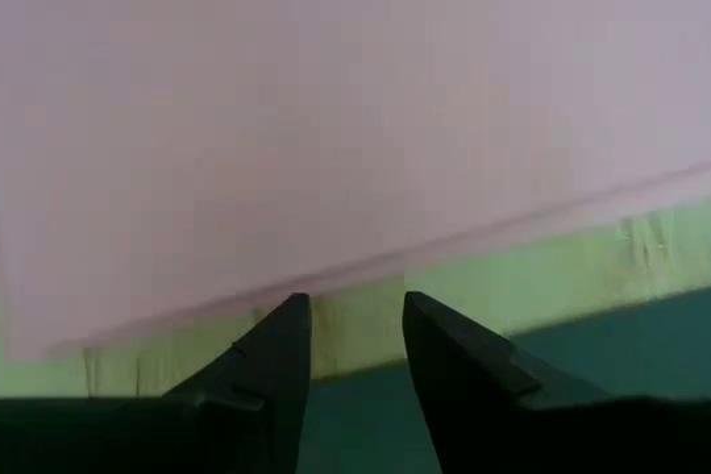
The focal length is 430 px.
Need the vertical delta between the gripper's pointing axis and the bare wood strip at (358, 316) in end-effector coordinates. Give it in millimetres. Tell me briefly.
About 6mm down.
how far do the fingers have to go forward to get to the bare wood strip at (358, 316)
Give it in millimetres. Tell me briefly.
About 9mm, forward only.
